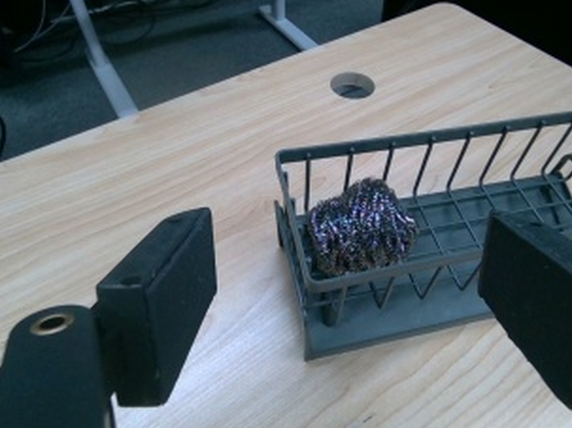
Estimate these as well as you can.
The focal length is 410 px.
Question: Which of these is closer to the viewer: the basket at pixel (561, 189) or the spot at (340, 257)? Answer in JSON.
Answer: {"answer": "spot at (340, 257)"}

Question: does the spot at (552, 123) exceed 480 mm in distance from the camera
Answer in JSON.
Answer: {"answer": false}

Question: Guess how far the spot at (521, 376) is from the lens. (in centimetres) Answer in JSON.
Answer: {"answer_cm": 26.0}

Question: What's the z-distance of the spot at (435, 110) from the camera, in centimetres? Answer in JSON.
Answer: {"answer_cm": 42.7}

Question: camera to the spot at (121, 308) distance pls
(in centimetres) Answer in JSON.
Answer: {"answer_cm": 6.8}

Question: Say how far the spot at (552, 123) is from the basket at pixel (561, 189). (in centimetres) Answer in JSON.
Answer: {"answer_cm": 6.7}

